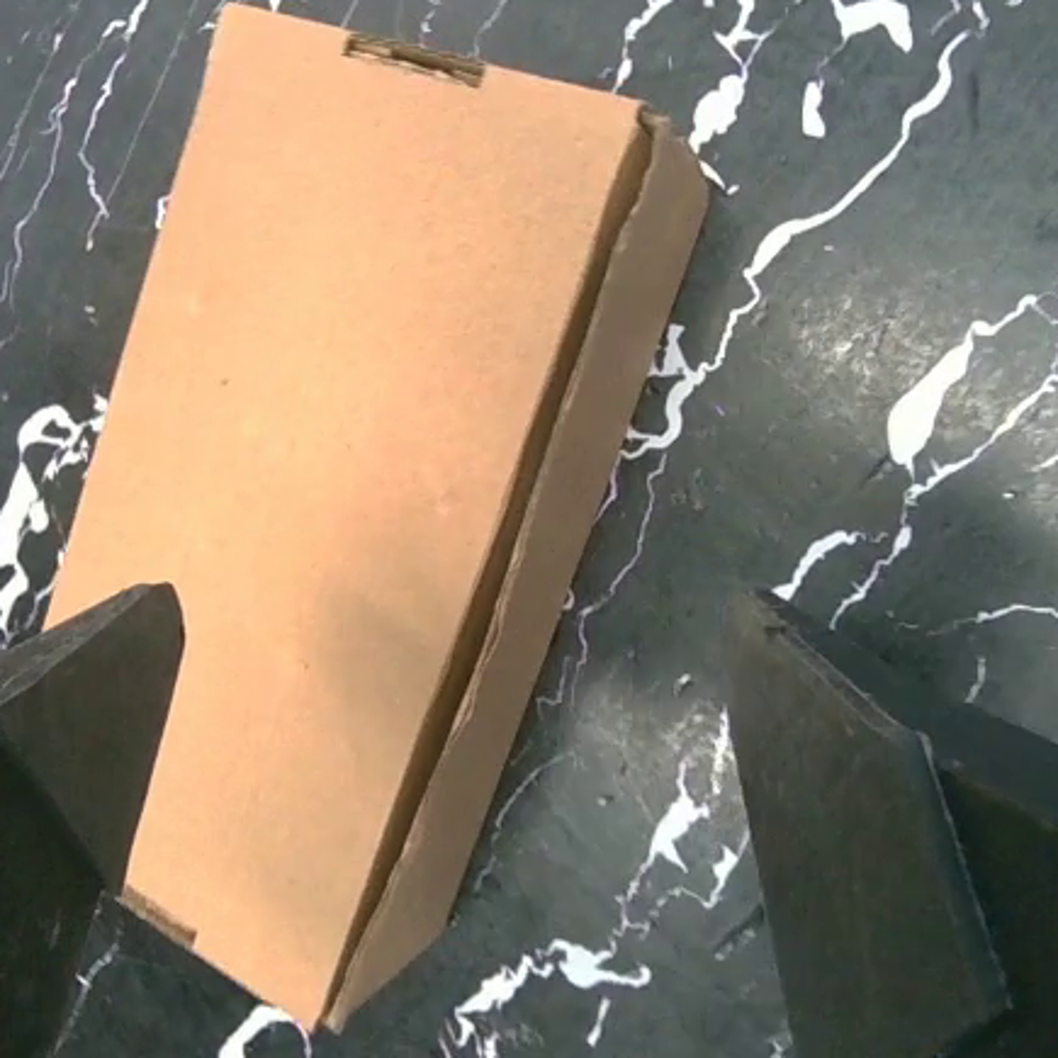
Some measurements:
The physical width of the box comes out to 4 in.
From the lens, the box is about 7 in away.
